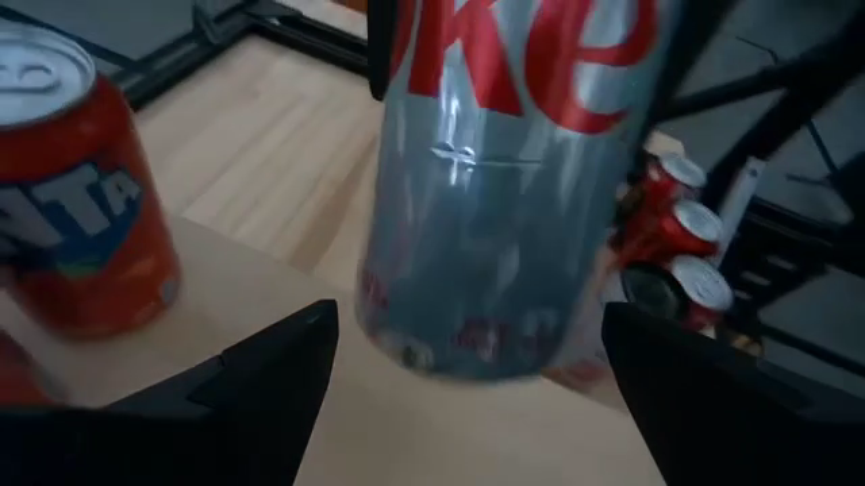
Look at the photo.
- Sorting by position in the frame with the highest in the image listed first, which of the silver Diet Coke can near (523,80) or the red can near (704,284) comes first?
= the silver Diet Coke can
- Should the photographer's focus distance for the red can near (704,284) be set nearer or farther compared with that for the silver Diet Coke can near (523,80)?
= farther
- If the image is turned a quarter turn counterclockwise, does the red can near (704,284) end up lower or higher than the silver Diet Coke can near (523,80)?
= higher
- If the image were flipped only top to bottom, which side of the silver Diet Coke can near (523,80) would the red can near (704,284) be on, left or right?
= right
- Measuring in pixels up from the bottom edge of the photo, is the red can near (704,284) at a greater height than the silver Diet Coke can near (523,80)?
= no
